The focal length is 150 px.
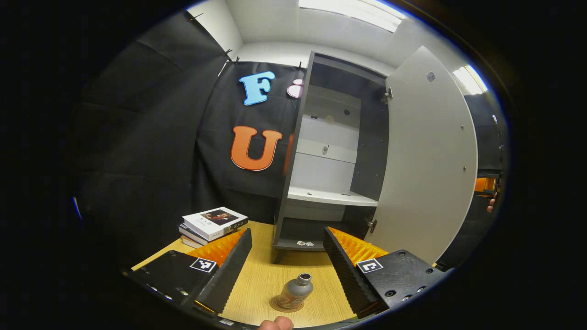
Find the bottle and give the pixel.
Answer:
(297, 291)

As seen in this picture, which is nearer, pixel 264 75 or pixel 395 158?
pixel 395 158

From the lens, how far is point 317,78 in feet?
1.884

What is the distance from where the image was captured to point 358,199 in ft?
1.561

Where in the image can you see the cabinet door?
[429, 161]

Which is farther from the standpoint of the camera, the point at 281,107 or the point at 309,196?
the point at 281,107

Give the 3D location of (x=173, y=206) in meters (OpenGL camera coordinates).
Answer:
(-0.667, -0.258, -0.592)

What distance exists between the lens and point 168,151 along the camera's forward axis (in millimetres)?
564

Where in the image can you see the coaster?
(274, 304)

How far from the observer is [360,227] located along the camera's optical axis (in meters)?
0.495

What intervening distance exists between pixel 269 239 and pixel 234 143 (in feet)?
2.079

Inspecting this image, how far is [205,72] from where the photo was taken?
66.6 centimetres

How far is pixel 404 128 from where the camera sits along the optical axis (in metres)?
0.367

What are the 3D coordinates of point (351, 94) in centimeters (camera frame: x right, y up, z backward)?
(32.3, 44.1, -65.2)

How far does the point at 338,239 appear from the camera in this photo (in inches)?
4.58

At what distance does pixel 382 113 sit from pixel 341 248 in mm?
621

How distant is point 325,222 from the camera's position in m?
0.640

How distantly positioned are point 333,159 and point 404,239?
0.503 m

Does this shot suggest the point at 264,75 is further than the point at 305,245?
Yes

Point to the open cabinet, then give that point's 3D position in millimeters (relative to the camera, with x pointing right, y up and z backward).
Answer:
(329, 151), at (180, 78, -672)

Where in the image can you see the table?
(261,280)

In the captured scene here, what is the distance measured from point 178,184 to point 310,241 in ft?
2.464
